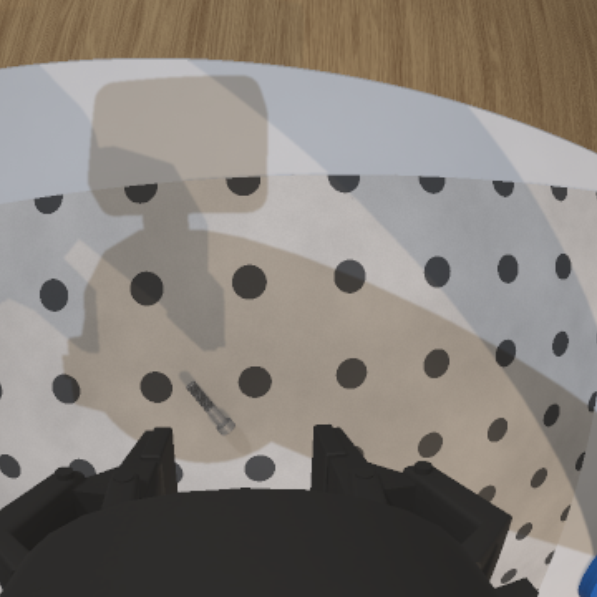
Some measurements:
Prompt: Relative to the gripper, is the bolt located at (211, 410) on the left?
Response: Yes

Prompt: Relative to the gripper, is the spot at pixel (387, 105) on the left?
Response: No

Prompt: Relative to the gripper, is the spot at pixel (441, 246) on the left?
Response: No

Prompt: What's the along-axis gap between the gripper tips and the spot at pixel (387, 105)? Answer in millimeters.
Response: ~56 mm

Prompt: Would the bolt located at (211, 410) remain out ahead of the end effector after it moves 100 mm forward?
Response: No

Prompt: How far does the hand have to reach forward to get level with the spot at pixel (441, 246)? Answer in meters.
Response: ~0.055 m

